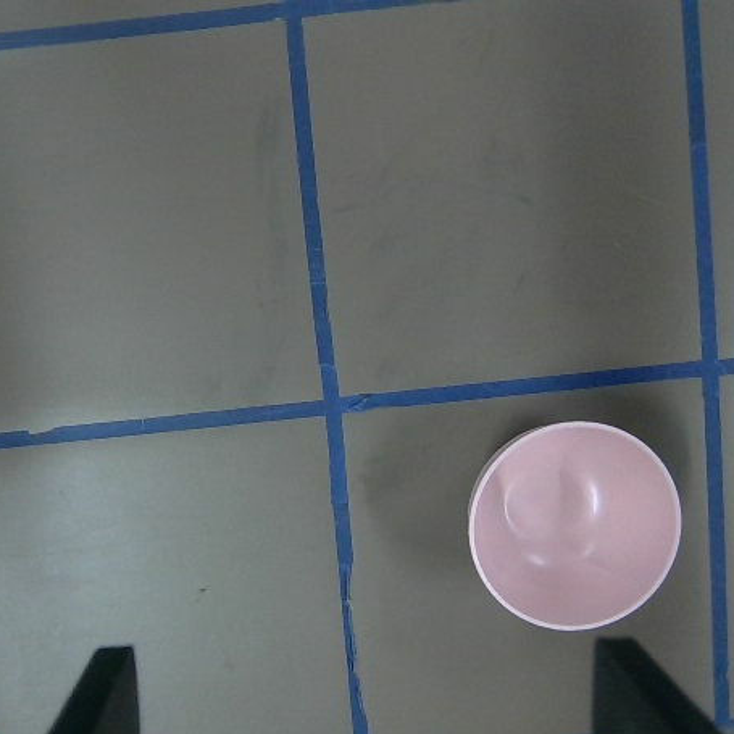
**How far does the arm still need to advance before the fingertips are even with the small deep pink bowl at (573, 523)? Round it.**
Roughly 0.31 meters.

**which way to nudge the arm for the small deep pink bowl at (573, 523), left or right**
Right, as far as I can tell.

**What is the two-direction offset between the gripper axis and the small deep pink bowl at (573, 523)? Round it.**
Move 0.16 meters to the right and 0.06 meters down.

